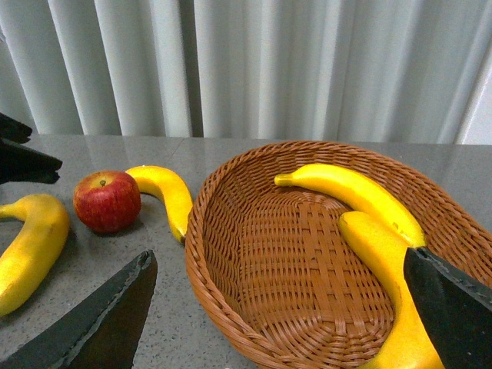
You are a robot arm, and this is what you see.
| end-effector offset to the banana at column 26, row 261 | Left by 8.1 inches / down by 4.9 inches / forward by 5.0 inches |
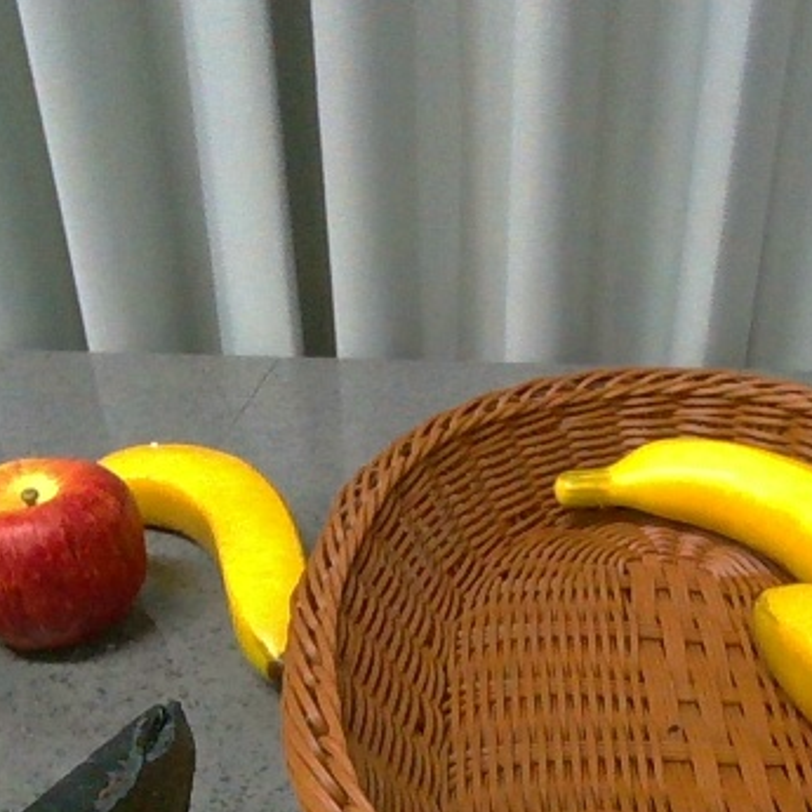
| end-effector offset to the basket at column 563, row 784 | Right by 0.8 inches / down by 5.7 inches / forward by 5.1 inches |
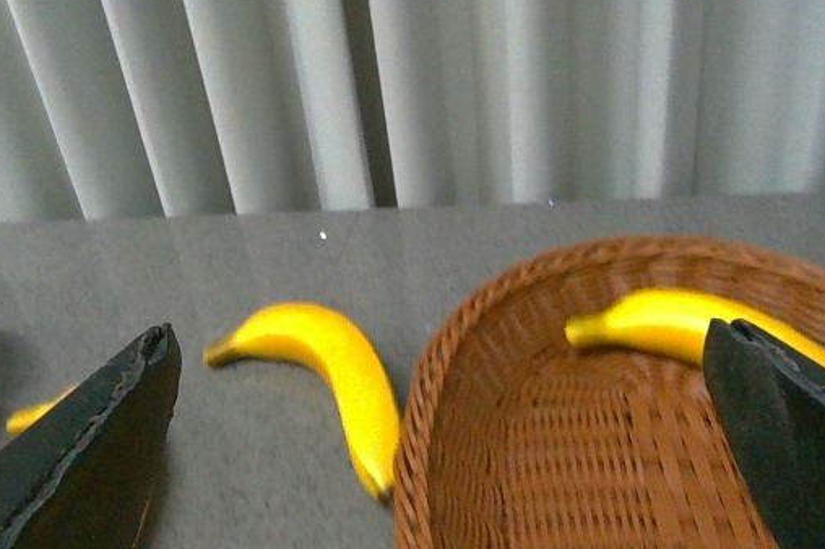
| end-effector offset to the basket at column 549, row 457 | Right by 3.3 inches / down by 8.4 inches / forward by 5.6 inches |
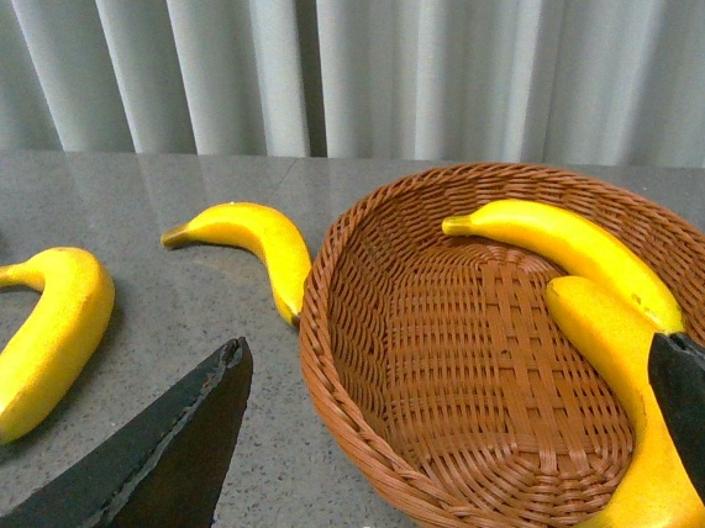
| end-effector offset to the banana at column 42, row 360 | Left by 8.1 inches / down by 4.9 inches / forward by 4.9 inches |
